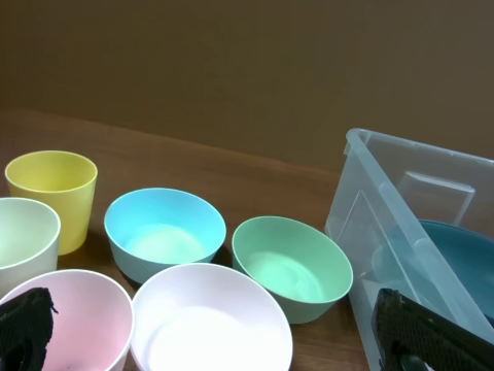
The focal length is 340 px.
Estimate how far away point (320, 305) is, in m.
0.279
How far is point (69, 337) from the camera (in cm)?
22.5
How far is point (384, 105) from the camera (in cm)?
56.8
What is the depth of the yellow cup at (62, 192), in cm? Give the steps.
Physical span ≈ 8.6 cm
Opposite edges: (31, 153), (88, 223)
Span in the image = √((88 - 31)² + (223 - 153)²) = 90 px
Distance = focal length × physical span / span in the image = 340 × 8.6 / 90 = 32.5 cm
